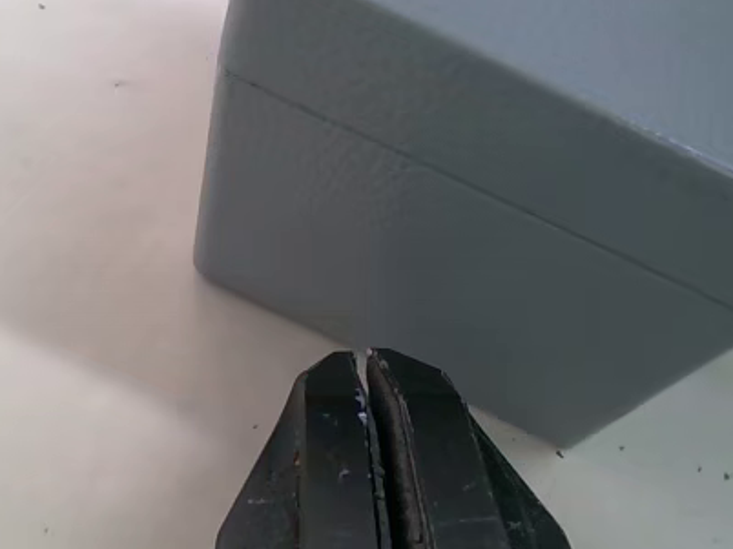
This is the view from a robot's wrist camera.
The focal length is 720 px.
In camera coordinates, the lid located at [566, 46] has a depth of seventy-six millimetres.
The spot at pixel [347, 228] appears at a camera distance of ninety-two millimetres.
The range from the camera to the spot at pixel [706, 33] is eighty-five millimetres.
